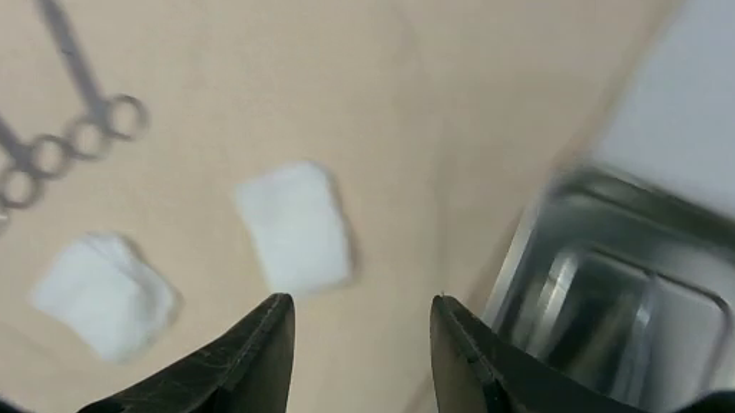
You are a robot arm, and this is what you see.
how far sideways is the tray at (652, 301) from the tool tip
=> 0.160 m right
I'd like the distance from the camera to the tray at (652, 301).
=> Approximately 0.304 m
